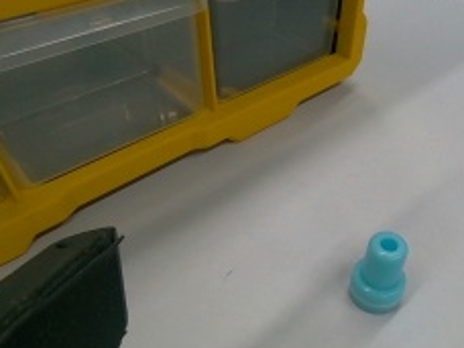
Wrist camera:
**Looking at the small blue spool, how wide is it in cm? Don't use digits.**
Two centimetres

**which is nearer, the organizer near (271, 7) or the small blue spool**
The small blue spool

